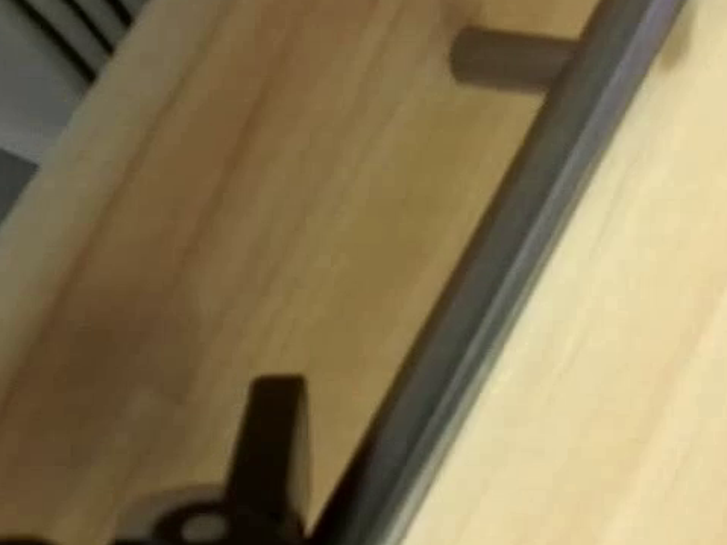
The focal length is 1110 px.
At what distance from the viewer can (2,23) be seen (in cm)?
24.5

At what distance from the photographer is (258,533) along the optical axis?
113 mm

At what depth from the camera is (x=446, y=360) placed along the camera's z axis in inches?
5.78

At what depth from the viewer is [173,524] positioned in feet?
0.375

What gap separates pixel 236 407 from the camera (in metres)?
0.175

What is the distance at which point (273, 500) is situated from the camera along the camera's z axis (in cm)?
12.4
